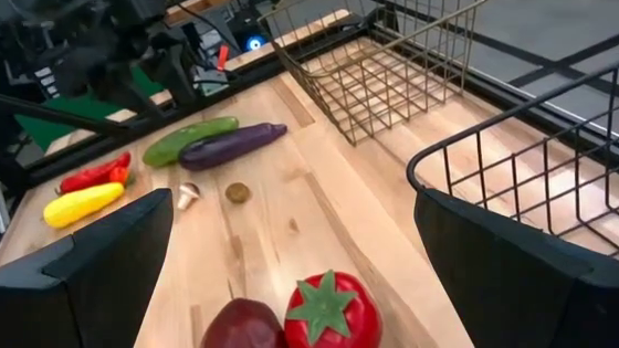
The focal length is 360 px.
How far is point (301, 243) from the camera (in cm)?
37.1
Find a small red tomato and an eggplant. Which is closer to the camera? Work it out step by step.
Small red tomato: at (333, 318), depth: about 23.3 cm
Eggplant: at (220, 148), depth: about 51.2 cm
Depths: 23.3 < 51.2
Closer: small red tomato
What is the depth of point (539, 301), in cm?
6.5
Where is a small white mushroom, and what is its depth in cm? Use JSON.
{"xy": [188, 188], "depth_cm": 48.3}
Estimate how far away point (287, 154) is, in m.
0.493
